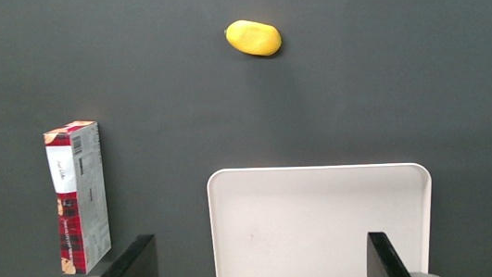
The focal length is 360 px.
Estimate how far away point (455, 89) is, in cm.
57.7
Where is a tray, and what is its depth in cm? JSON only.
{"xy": [290, 226], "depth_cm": 63.4}
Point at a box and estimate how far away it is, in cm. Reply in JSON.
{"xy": [72, 146], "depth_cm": 53.9}
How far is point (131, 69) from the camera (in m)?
0.592
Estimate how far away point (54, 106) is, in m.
0.610
